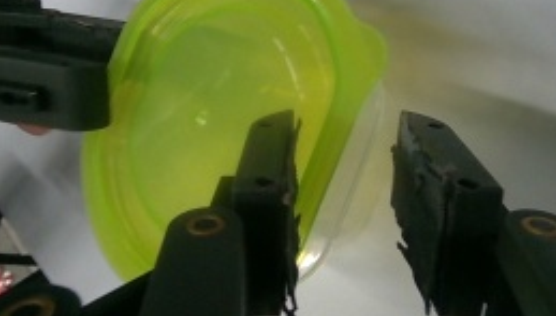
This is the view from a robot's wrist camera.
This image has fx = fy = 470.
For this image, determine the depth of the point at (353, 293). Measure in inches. around 6.4 in
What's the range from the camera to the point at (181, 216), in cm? around 7.5 cm
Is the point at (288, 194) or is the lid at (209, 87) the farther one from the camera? the lid at (209, 87)
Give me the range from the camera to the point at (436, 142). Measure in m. around 0.089 m
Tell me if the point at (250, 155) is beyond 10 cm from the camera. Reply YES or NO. NO
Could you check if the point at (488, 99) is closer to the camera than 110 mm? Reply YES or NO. NO
